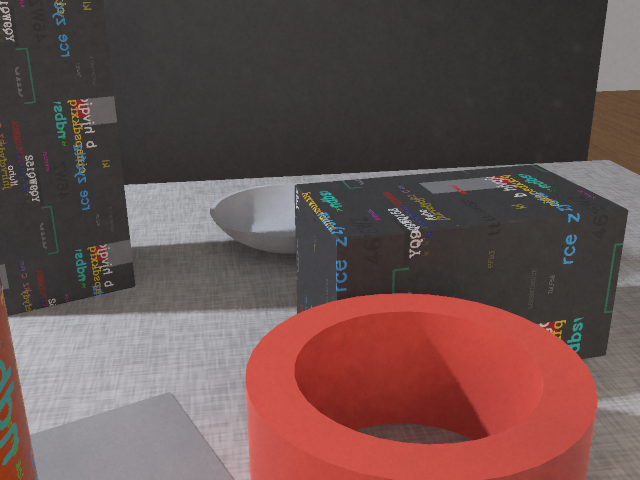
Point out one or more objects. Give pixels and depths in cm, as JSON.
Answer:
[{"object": "box", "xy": [467, 245], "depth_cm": 28.4}]

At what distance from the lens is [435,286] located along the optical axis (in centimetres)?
28.7

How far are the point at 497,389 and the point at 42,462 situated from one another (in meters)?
0.163

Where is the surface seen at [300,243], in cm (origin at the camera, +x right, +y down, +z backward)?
(-0.9, 0.2, -33.4)

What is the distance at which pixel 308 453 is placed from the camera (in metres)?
0.185

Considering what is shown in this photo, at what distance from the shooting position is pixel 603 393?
0.296 metres

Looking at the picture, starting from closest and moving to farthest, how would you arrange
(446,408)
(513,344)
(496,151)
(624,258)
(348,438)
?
(348,438)
(513,344)
(446,408)
(624,258)
(496,151)

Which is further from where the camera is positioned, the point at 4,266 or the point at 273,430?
the point at 4,266

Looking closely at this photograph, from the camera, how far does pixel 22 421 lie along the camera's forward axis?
15.2 centimetres

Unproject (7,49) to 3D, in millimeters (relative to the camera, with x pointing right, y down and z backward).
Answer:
(-142, -86, -326)

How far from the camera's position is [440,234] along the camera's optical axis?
0.915 feet

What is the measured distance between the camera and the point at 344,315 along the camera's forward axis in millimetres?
257

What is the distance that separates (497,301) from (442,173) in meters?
0.078

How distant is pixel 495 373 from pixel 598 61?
498 millimetres

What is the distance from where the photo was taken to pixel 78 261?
374mm

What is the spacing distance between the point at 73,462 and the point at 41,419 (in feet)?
0.113

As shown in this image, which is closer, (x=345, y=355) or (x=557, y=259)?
(x=345, y=355)

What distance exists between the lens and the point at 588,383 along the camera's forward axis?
0.703 feet
